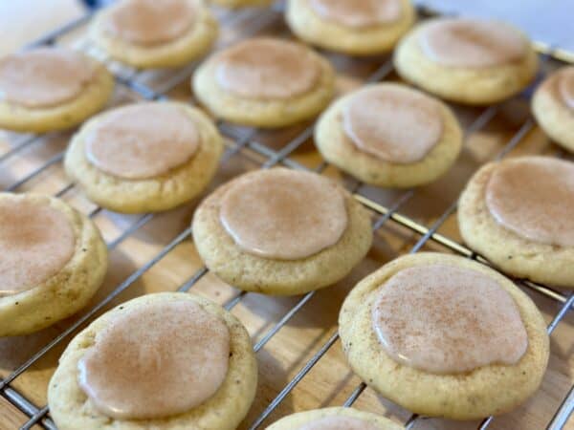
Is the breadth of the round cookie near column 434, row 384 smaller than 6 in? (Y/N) Y
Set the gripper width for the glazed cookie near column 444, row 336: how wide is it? about 6.5 cm
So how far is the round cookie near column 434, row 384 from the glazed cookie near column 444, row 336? about 1.5 cm
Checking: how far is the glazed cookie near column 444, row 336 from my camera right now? about 28.5 cm
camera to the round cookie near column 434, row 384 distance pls about 27.9 cm
